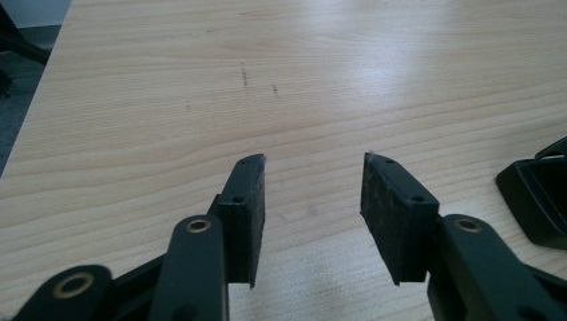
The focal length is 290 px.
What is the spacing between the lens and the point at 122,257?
14.1 cm

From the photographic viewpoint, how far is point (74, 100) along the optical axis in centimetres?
20.5

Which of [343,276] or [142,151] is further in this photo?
[142,151]

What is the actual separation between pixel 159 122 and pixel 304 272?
0.442 ft

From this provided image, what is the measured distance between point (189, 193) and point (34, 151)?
0.104 meters

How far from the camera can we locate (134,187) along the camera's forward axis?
0.164 m

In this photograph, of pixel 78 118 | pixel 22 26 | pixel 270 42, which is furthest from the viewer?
pixel 22 26

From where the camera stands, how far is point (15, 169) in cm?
16.9

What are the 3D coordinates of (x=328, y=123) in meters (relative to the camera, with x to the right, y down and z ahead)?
(0.030, -0.025, 0.199)

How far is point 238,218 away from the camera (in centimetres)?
7.5

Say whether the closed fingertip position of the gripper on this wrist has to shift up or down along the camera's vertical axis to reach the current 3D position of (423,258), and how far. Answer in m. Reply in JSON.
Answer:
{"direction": "down", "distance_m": 0.019}

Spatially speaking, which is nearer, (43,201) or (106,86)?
(43,201)

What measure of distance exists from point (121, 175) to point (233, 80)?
0.344 ft

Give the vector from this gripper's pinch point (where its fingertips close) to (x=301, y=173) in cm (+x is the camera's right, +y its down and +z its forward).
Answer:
(0.1, 0.0, 6.0)

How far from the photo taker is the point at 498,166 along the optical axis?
0.593ft

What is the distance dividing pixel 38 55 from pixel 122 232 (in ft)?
4.097

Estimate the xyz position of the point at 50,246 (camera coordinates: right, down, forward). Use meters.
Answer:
(-0.116, 0.043, 0.143)

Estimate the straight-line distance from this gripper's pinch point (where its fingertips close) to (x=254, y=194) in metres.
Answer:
0.036

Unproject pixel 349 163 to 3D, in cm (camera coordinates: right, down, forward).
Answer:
(4.0, 0.2, 17.9)

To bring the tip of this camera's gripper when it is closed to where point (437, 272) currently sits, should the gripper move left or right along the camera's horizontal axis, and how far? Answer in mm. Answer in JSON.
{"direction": "right", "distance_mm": 28}

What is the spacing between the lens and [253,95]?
21.4cm

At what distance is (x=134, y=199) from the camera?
16.0 cm

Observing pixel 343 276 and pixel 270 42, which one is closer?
pixel 343 276

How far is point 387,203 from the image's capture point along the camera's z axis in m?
0.084

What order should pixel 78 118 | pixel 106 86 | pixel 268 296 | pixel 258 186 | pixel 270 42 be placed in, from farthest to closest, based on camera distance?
pixel 270 42, pixel 106 86, pixel 78 118, pixel 268 296, pixel 258 186

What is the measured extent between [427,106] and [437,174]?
0.062 metres

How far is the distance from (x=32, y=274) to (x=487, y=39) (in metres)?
0.375
